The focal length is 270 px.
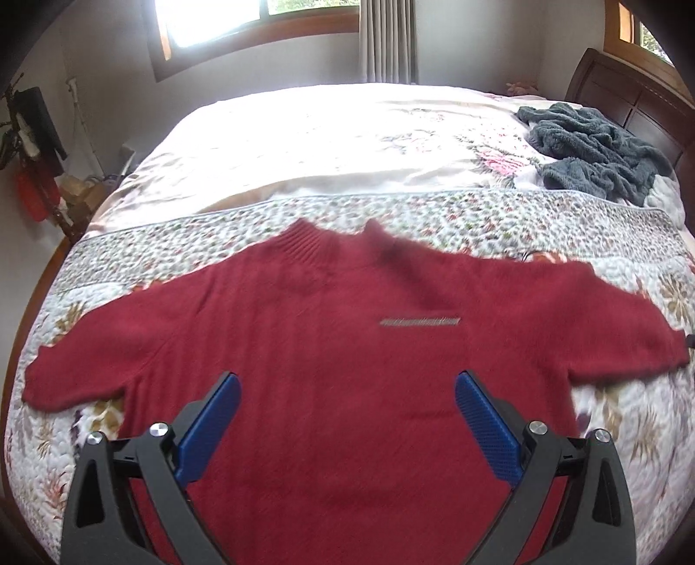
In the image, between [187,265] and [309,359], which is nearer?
[309,359]

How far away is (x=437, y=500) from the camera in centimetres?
15.7

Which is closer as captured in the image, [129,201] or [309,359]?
[309,359]

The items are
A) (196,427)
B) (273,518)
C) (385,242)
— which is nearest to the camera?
(196,427)

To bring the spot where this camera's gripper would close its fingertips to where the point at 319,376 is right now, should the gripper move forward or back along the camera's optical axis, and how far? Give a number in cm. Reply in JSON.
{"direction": "forward", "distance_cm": 10.1}

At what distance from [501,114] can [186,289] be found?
1.036m

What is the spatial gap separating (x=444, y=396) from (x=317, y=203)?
33.1 centimetres

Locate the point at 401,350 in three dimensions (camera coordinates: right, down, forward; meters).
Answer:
(0.051, 0.051, 0.245)

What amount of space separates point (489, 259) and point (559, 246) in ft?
0.447

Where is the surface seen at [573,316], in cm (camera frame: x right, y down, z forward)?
(26.0, 2.4, 22.4)

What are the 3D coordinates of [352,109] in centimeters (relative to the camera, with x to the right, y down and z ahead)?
(1.4, -58.9, 69.5)

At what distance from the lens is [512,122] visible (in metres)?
0.611

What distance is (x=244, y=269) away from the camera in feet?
1.033

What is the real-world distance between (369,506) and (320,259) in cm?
26.8

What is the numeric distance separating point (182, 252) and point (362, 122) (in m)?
0.574

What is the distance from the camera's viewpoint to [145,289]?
31.2cm

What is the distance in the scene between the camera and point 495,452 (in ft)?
0.228

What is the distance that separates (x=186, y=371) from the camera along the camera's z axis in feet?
0.764

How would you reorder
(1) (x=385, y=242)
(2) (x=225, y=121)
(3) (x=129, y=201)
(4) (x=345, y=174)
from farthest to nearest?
1. (2) (x=225, y=121)
2. (3) (x=129, y=201)
3. (4) (x=345, y=174)
4. (1) (x=385, y=242)

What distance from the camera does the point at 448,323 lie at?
0.260 meters

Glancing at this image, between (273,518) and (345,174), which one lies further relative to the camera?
(345,174)

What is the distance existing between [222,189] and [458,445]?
0.568 metres

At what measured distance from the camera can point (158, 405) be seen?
20.5 cm

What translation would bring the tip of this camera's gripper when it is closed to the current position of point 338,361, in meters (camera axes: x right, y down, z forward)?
(-0.008, 0.026, 0.110)

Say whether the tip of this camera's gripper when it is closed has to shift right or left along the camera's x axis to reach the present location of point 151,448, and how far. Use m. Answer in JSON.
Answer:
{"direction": "left", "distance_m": 0.057}

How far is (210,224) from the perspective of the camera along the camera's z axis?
411mm

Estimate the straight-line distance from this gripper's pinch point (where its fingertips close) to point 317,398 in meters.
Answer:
0.106
